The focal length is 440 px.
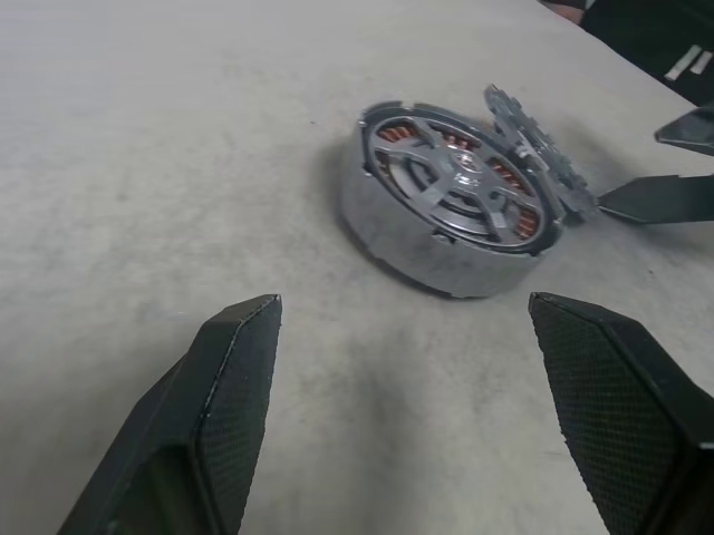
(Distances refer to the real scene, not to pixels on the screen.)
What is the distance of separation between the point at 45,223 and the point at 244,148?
76 millimetres

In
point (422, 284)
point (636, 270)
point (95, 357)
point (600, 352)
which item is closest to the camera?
point (600, 352)

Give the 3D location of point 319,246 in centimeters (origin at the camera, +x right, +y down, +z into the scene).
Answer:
(-1.4, -0.8, 15.5)

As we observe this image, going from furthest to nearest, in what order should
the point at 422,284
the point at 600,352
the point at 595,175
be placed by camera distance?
the point at 595,175 → the point at 422,284 → the point at 600,352

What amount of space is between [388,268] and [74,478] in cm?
10.9

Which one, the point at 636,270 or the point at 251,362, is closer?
the point at 251,362

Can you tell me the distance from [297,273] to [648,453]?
105 millimetres

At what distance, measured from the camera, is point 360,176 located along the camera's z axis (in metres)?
0.154

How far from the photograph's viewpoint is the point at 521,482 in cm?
12.5

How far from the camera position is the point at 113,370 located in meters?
0.105

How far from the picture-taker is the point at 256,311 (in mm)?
89

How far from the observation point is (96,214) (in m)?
0.132

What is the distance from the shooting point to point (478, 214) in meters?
0.162

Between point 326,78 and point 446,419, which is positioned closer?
point 446,419

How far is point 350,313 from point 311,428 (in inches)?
1.58

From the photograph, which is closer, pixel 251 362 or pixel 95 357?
pixel 251 362

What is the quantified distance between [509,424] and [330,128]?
0.481 feet

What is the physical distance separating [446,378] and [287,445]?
5.6 centimetres

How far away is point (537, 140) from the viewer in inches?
8.53

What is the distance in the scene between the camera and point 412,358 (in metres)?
0.138

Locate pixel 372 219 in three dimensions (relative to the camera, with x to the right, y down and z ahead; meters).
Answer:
(0.005, -0.018, 0.154)

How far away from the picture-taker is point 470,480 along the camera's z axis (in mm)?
120

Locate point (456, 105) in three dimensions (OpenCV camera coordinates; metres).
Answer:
(0.060, -0.102, 0.270)
